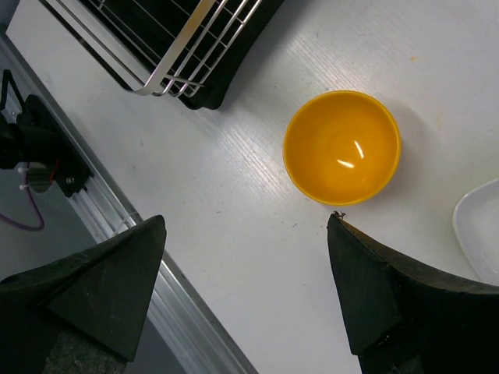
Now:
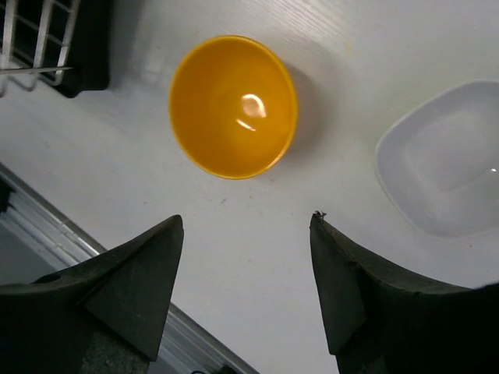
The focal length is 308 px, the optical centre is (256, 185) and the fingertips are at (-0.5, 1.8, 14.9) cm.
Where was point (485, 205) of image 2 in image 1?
out of view
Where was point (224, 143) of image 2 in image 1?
[320, 174]
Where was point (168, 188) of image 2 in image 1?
[243, 203]
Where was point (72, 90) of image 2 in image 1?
[193, 104]
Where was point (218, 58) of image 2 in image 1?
[337, 106]
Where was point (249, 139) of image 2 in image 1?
[341, 176]
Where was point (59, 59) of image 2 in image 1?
[202, 79]
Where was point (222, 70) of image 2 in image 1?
[336, 116]
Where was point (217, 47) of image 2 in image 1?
[340, 98]
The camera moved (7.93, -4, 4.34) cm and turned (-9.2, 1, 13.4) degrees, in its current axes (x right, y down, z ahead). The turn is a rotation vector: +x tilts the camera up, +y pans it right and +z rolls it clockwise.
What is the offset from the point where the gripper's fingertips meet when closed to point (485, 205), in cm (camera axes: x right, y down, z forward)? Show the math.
Match in image 1: out of view, so can't triangulate
Depth: about 24.9 cm
Right of the camera: about 18.8 cm
Down from the camera: about 1.7 cm
From the fingertips = (right, down, depth) - fingertips = (18.8, 1.7, 24.9) - (-0.5, 1.8, 14.9) = (19.3, -0.1, 10.0) cm
Between the fingers? no
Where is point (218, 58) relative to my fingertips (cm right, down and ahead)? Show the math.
Match in image 1: (337, 106)
Lens distortion: small
Corrected for the turn = (337, 106) rotated by (9.2, -1, -13.4) degrees = (308, 34)
Parallax in x = 308 - 218 = 90 px
Pixels from centre = 308 - 256 = 52 px
Depth = (focal length * move right - pixels from centre * move ahead) / parallax = (308 * 7.93 - 52 * 4.34) / 90 = (2442.44 - 225.68) / 90 = 2216.76 / 90 = 24.6 cm
Right of the camera = (x - centre x) * depth / focal length = (218 - 256) * 24.6 / 308 = -3.0 cm
Down from the camera = (y - centre y) * depth / focal length = (58 - 185) * 24.6 / 308 = -10.1 cm
From the fingertips = (right, down, depth) - fingertips = (-3.0, -10.1, 24.6) - (-0.5, 1.8, 14.9) = (-2.5, -11.9, 9.7) cm
Between the fingers? no
